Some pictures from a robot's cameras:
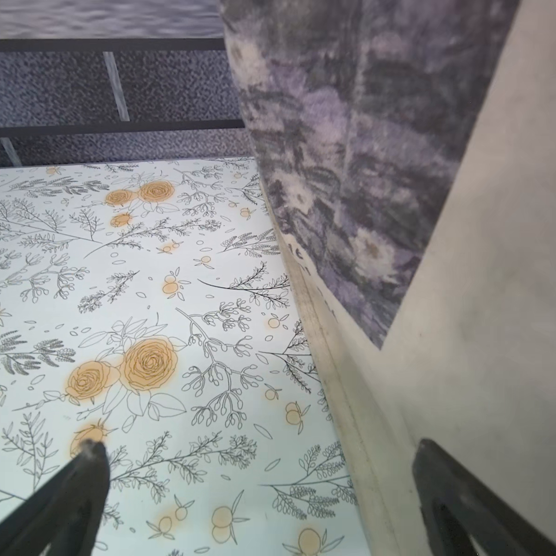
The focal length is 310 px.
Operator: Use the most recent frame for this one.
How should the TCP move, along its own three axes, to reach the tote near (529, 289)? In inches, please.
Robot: right 2.6, up 2.0, forward 0.2
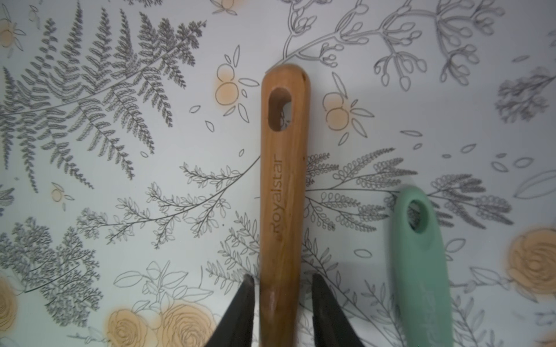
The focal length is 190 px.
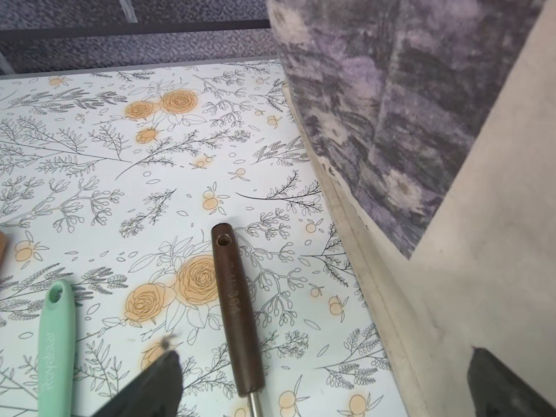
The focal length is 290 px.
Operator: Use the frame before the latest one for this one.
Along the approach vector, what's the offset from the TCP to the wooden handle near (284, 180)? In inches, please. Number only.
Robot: 0.4
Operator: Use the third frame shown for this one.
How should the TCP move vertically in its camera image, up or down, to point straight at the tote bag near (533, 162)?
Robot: up
